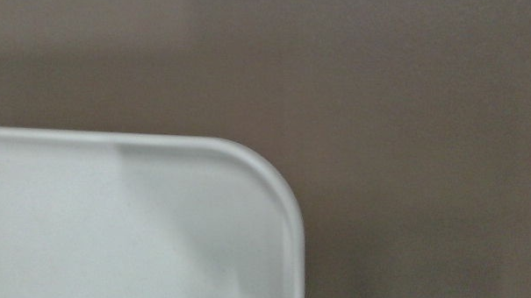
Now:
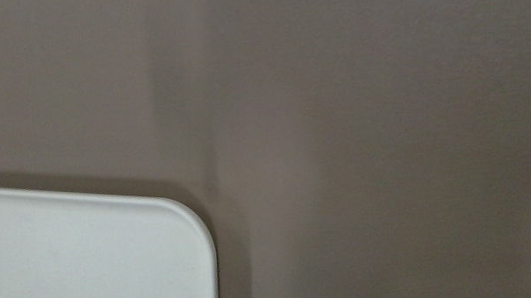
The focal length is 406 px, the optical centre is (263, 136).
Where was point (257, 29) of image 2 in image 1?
out of view
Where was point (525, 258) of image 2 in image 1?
out of view
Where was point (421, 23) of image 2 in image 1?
out of view
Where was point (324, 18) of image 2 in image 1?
out of view
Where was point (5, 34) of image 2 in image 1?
out of view
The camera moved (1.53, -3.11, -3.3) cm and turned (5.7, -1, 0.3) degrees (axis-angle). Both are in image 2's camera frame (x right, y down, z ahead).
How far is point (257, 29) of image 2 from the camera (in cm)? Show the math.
Same point in image 1: out of view, so can't triangulate
Depth: about 21.5 cm
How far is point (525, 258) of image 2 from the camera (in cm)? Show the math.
Same point in image 1: out of view, so can't triangulate
Depth: about 18.7 cm
